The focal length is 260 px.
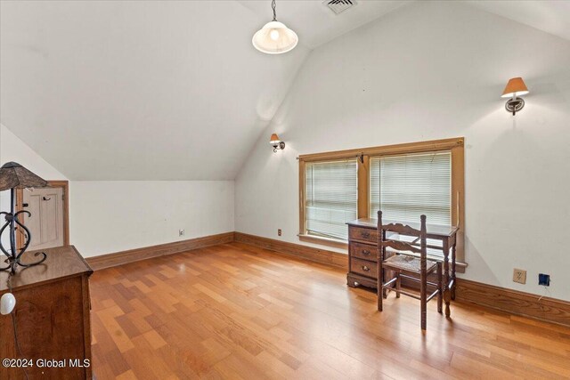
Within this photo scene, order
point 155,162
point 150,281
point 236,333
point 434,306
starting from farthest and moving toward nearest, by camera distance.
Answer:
point 155,162
point 150,281
point 434,306
point 236,333

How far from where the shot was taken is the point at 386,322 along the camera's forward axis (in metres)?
2.27

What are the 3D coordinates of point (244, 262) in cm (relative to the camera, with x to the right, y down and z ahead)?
(-63, 113, 403)

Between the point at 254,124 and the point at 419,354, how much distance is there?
386 cm

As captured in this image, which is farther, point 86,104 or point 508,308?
point 86,104

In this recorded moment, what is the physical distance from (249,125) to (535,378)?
169 inches

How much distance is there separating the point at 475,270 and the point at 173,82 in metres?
3.98

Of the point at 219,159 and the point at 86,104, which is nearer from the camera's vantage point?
the point at 86,104

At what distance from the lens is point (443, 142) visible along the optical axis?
2.76 m

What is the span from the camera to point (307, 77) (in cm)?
402

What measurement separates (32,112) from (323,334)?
3737 millimetres

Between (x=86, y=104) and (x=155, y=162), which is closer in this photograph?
(x=86, y=104)

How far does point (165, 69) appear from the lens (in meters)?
3.02

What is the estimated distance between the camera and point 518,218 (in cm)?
238

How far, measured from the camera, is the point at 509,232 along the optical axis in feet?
7.97

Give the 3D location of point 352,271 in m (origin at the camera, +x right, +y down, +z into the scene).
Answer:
(0.79, 0.97, 3.04)

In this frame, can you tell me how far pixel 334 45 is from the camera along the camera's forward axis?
3654 millimetres

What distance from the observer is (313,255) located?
13.1 feet

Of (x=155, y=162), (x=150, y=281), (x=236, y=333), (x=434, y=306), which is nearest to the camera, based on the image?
(x=236, y=333)

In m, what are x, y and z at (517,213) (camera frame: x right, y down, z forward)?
(2.16, 0.21, 2.39)

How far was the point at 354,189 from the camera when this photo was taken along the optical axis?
3.57 m

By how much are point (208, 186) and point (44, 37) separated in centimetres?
321

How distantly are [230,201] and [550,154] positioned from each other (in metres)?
4.81
